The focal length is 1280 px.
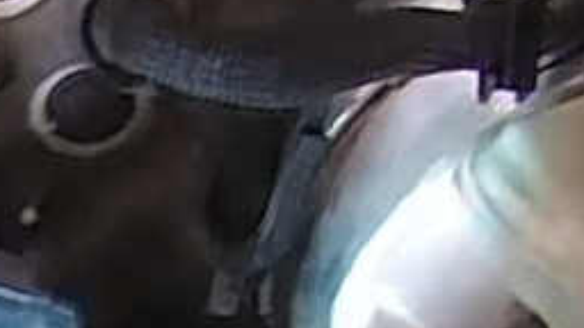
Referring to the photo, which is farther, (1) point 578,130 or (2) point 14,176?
(2) point 14,176

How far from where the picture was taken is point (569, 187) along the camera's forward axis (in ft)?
1.167

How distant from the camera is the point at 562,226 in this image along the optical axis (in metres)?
0.349

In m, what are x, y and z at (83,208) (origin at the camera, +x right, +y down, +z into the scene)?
(-0.088, 0.019, 0.544)

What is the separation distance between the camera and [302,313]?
441 mm

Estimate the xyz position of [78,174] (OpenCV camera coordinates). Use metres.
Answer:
(-0.089, 0.004, 0.540)

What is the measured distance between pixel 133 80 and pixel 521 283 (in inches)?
5.35

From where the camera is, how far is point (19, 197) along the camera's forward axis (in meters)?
0.532

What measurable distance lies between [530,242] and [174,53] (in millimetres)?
116

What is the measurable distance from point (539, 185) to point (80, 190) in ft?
0.797

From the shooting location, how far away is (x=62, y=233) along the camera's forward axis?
0.543 m

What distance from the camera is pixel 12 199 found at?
532mm

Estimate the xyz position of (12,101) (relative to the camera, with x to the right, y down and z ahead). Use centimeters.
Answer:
(-10.9, -2.5, 50.5)

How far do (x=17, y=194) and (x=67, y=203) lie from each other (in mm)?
22

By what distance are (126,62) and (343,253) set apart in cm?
12.6

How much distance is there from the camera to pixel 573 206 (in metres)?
0.352

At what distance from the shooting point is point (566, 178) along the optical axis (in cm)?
35.7

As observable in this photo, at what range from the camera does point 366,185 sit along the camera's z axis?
41.7cm
